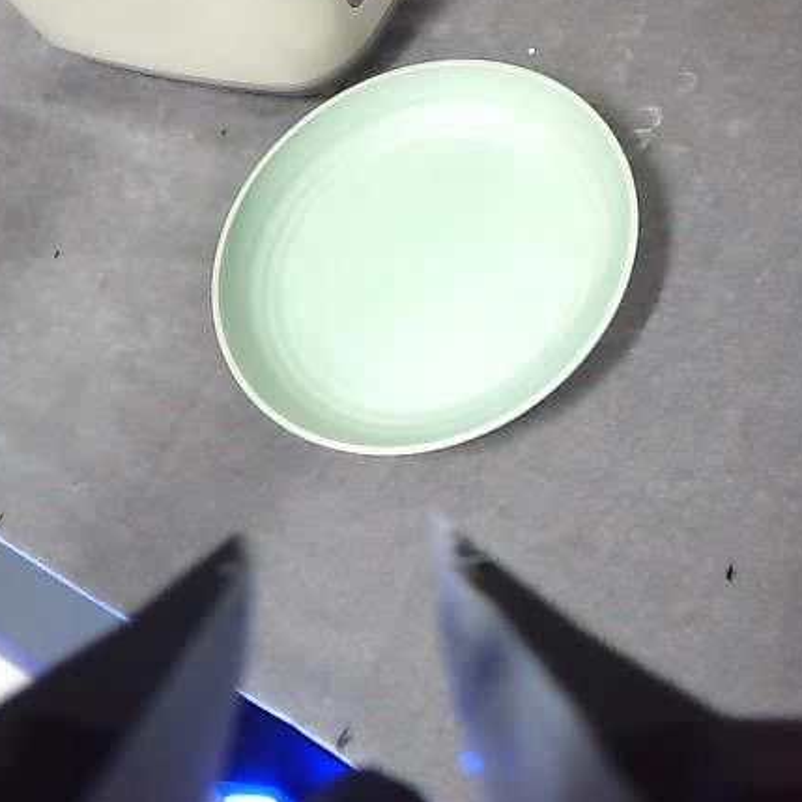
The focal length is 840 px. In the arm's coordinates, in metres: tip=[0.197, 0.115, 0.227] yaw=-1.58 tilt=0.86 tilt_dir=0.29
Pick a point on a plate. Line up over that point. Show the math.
Plate: at (429, 253)
Where the gripper would land: (530, 693)
Offset right in the picture ≈ -0.029 m
Offset up in the picture ≈ 0.193 m
Picture right, in the arm's axes = (cos(yaw), sin(yaw)) = (cos(-1.58), sin(-1.58)) = (-0.009, -1.000)
Picture up, in the arm's axes = (-sin(yaw), cos(yaw)) = (1.000, -0.009)
Move = offset right × picture right + offset up × picture up = -0.029 × (-0.009, -1.000) + 0.193 × (1.000, -0.009) = (0.193, 0.027) m
Goal = tip + move = (0.197, 0.115) + (0.193, 0.027) = (0.390, 0.142) m
Length of the move = √(0.193² + 0.027²) = 0.195 m
Lined up to begin with (within 0.02 m)? 0.195 ≥ 0.02, so no
